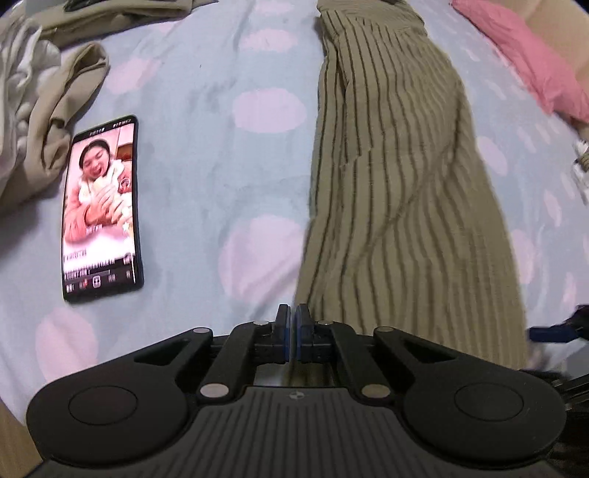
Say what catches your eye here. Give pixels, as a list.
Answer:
- lit phone (101,210)

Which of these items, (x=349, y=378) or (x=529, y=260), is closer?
(x=349, y=378)

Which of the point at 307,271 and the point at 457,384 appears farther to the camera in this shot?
the point at 307,271

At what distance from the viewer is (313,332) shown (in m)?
0.10

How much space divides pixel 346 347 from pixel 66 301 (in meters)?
0.20

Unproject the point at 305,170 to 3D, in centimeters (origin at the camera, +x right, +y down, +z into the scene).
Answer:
(0.7, -5.3, 20.2)

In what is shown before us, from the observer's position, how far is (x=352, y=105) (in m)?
0.21

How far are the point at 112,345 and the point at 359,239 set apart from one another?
0.605ft

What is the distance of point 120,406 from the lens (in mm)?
45

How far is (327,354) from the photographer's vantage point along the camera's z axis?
0.10 m

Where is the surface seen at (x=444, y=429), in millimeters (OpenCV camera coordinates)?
(32, 41, 41)

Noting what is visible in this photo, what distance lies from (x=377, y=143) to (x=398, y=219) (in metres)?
0.07

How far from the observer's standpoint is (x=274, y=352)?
3.67 inches

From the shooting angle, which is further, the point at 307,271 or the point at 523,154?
the point at 523,154

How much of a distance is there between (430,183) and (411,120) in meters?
0.06

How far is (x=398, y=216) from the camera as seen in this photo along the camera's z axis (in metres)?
0.19

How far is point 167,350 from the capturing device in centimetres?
7.5

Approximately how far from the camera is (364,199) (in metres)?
0.19
